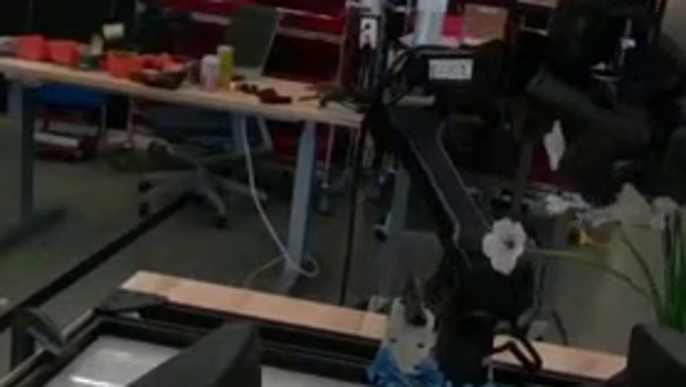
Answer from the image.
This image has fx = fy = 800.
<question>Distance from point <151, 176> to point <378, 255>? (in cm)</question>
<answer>143.0cm.</answer>
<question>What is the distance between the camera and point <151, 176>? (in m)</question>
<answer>4.245m.</answer>
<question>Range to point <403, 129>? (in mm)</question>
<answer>831mm.</answer>
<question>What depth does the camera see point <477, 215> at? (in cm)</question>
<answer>76.1cm.</answer>
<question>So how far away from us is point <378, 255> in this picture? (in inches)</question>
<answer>136.9in.</answer>
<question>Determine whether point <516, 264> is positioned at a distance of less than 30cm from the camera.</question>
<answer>No.</answer>
